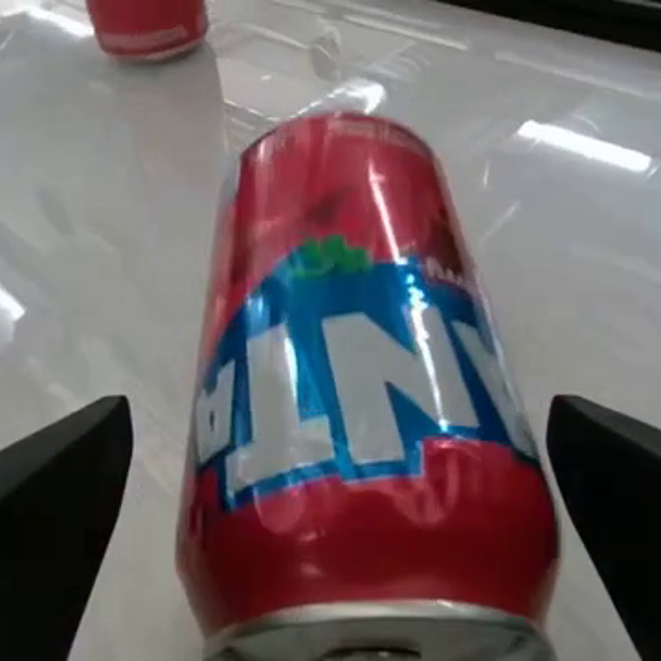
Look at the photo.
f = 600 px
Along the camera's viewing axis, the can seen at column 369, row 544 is 0.07m out.
